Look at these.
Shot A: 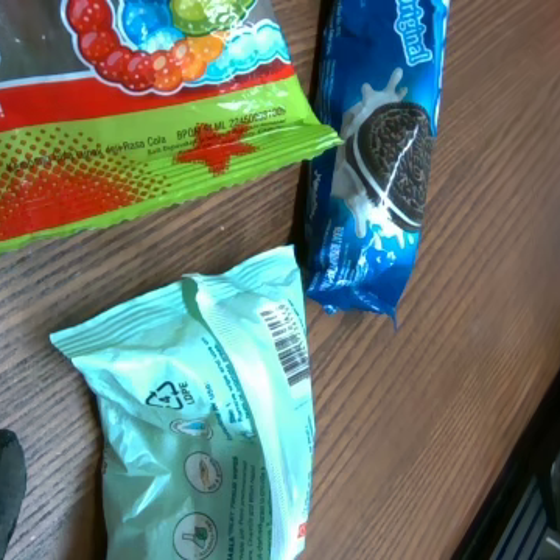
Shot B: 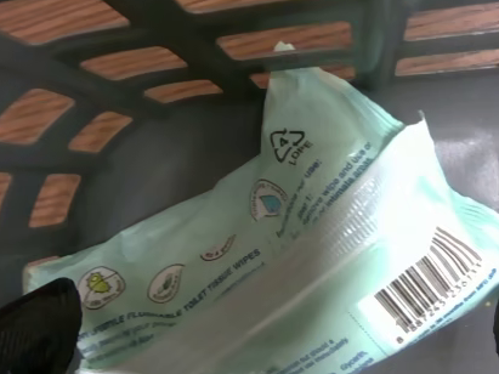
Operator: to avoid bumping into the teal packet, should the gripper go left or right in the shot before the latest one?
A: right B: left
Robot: A: right
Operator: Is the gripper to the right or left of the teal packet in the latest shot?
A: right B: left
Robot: B: left
